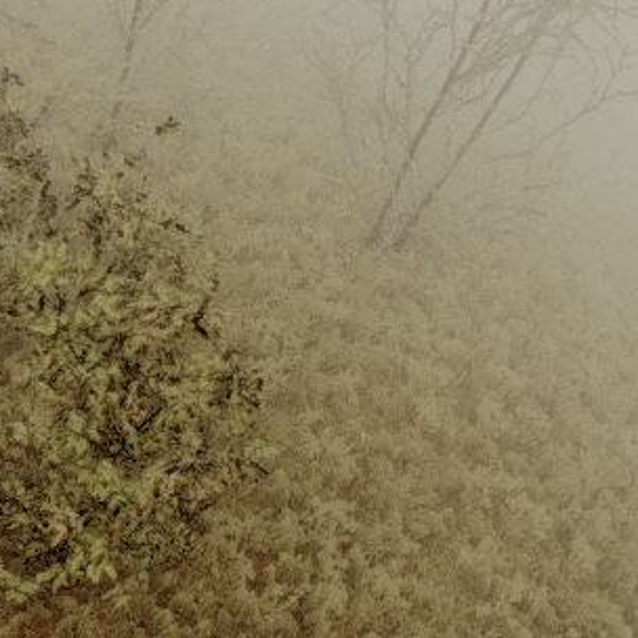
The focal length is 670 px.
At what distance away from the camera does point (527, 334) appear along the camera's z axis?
39.2 feet

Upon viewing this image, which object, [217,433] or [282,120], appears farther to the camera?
[282,120]

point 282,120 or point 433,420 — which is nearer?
point 433,420

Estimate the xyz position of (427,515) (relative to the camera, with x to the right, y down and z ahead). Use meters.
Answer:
(1.35, 2.31, 8.69)

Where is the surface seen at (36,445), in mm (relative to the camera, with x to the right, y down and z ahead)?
(-2344, 998, 6043)

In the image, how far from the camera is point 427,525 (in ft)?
28.7

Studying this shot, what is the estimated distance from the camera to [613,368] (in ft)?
39.1

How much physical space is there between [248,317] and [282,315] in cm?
50

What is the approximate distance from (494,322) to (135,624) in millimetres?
7573

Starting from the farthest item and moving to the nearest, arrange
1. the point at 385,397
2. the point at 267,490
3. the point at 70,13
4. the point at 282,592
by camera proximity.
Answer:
the point at 70,13
the point at 385,397
the point at 267,490
the point at 282,592

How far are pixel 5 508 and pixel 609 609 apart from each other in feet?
22.7

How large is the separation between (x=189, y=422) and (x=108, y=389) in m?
0.64

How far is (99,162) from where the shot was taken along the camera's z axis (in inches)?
429

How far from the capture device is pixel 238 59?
15256 millimetres

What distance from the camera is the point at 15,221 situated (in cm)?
736

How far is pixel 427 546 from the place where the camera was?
8.66 meters

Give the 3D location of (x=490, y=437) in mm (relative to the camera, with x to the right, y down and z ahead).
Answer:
(2560, 1676, 10269)

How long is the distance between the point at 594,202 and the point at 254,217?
9.79 m

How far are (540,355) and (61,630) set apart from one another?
27.3ft

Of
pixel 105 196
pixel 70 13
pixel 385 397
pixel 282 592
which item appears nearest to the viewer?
pixel 105 196

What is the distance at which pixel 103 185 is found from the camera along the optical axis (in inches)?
198

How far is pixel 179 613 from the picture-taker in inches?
284
